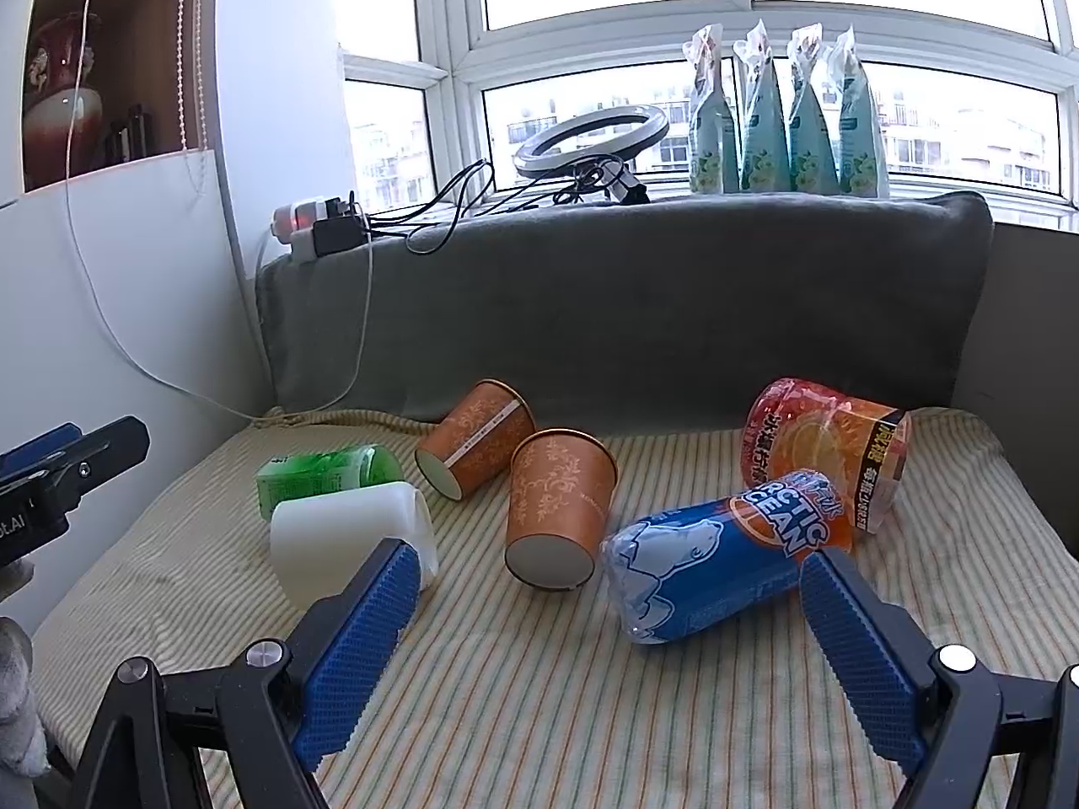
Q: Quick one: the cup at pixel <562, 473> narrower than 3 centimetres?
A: No.
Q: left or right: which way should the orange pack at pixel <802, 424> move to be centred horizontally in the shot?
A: Left.
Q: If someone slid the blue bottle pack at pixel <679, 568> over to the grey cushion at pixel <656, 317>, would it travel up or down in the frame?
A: Up.
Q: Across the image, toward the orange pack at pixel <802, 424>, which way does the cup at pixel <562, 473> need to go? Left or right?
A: Right.
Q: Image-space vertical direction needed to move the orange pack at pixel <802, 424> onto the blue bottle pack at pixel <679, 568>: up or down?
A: Down.
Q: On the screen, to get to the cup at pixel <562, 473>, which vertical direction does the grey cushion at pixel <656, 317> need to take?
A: Down.
